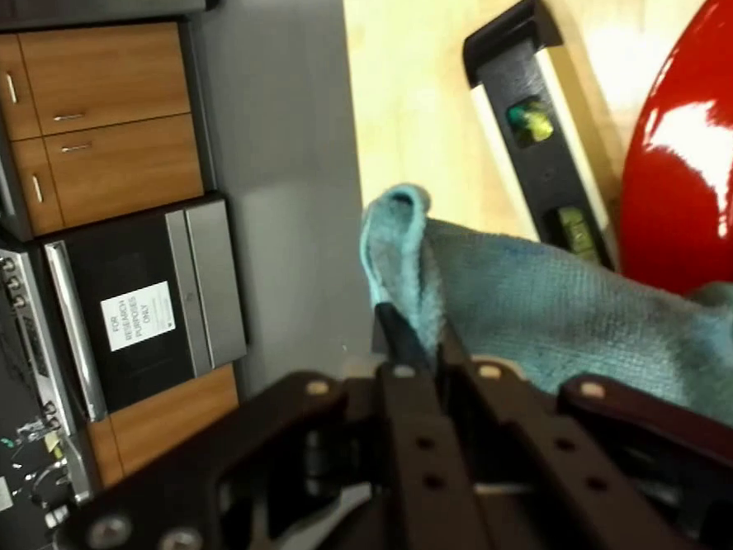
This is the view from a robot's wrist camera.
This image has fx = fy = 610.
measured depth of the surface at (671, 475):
11.1 centimeters.
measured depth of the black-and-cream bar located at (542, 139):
27.7 centimeters.
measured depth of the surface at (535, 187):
28.5 centimeters.
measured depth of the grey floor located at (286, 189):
213.6 centimeters.
